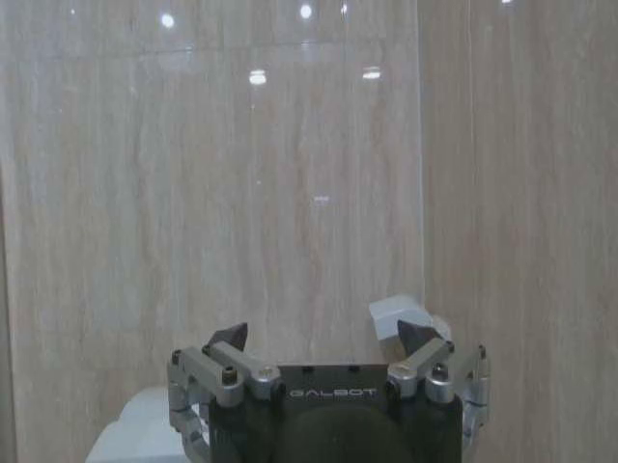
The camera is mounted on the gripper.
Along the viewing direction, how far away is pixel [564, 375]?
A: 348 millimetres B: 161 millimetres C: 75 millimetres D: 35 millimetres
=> A
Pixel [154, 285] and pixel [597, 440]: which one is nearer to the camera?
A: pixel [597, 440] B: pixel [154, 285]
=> A
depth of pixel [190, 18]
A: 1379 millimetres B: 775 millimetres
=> B
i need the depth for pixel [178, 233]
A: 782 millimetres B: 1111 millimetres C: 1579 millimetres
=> A
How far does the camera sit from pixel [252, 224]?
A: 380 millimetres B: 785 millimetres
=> B
